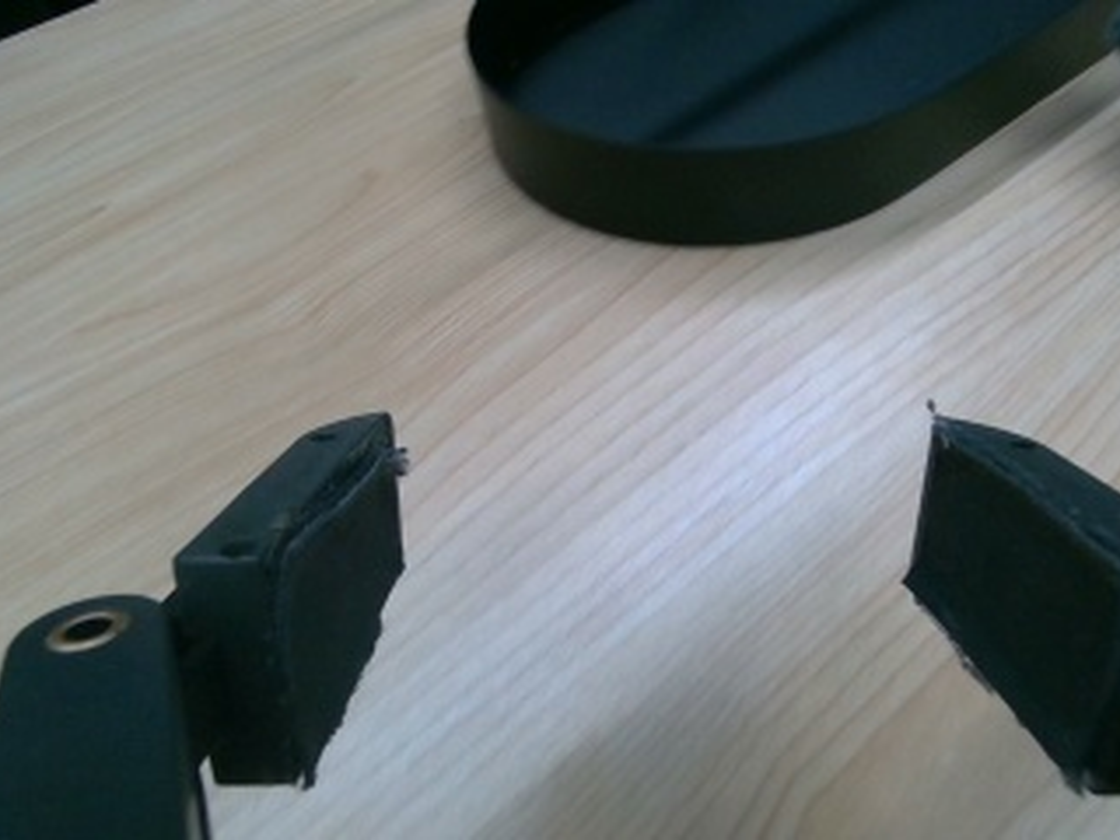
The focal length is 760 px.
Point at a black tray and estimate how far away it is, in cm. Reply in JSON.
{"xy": [705, 120], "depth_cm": 23.3}
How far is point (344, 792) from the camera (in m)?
0.135
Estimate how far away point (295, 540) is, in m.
0.070
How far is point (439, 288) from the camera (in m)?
0.209
